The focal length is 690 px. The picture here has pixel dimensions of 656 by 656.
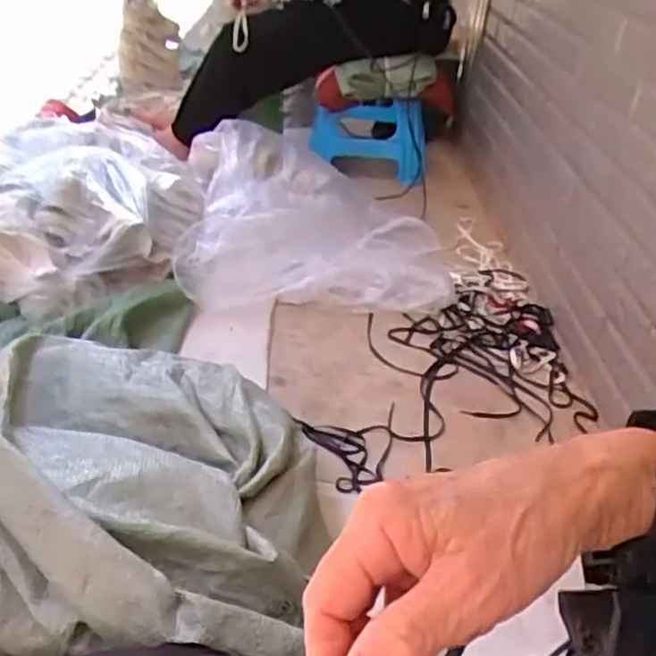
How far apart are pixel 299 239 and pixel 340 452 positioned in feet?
1.727

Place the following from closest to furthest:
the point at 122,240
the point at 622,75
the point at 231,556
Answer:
the point at 231,556, the point at 622,75, the point at 122,240

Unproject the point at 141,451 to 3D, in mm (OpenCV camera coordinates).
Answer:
(-199, 132, 733)

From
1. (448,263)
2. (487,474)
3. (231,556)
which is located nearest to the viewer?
(487,474)

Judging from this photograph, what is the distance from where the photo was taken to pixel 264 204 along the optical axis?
5.027 feet

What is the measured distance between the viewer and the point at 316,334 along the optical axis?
4.329 ft

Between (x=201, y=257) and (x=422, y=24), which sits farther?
(x=422, y=24)

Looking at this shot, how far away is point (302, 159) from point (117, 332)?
2.421 feet

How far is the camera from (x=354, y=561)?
24.8 cm

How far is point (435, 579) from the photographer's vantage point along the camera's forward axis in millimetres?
238

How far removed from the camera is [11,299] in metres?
1.313

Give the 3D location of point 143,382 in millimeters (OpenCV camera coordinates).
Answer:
(-231, 68, 858)

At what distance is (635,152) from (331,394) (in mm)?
610

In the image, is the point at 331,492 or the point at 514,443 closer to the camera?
the point at 331,492

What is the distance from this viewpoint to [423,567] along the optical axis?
249 mm

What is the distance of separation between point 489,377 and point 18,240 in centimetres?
86.9

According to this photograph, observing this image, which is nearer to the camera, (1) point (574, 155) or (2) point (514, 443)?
(2) point (514, 443)

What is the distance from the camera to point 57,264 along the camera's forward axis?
1.232 metres

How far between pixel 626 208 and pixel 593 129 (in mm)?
230

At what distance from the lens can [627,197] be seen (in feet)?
3.399

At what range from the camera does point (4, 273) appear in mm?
1283

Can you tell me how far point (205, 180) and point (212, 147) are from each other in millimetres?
90

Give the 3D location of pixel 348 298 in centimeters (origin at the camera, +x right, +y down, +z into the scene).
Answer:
(4.0, -6.0, 136.6)
